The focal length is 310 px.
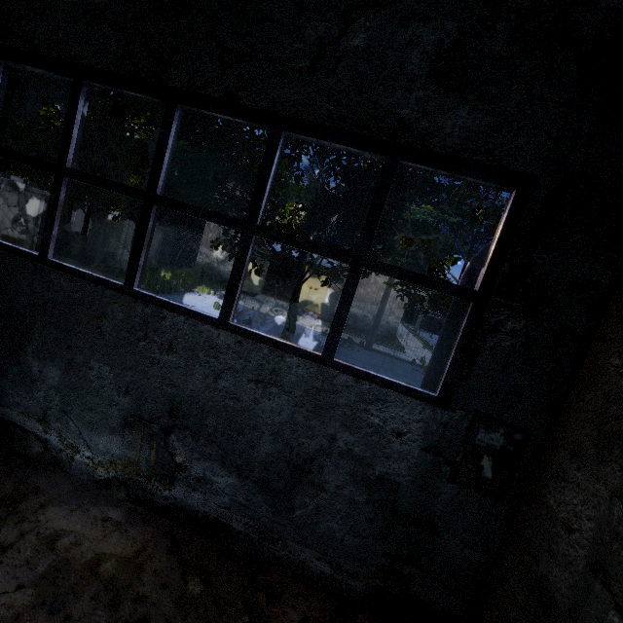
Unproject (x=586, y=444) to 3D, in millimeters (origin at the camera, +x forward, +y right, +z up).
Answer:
(2719, 2400, -1160)

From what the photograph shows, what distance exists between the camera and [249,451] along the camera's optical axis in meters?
3.73

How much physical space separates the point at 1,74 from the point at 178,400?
15.8ft

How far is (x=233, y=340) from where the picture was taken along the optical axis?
144 inches

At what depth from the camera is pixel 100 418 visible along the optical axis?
13.3ft

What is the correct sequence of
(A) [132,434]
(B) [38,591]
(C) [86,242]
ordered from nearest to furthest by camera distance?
1. (B) [38,591]
2. (A) [132,434]
3. (C) [86,242]

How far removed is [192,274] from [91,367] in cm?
2555

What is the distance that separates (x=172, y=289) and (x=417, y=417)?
686 inches

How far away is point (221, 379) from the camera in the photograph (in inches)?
147

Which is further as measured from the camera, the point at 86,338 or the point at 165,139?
the point at 86,338

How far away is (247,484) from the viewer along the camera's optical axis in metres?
3.77

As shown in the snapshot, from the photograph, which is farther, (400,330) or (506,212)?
(400,330)

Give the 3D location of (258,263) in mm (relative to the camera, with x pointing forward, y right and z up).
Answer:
(26156, -4455, 4046)

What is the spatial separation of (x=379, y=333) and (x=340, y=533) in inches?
896

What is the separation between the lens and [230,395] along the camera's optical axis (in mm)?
3725

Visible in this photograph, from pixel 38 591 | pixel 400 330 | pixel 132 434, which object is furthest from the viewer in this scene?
pixel 400 330

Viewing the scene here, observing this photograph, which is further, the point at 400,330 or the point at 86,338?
the point at 400,330

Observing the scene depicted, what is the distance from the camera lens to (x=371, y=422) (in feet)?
11.3

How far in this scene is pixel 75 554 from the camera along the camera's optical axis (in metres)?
3.30

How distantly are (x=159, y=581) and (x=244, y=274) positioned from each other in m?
3.41

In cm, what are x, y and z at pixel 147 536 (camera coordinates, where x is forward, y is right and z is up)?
(371, -196, -269)

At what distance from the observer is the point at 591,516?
8.06ft

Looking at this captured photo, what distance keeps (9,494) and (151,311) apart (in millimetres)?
2711
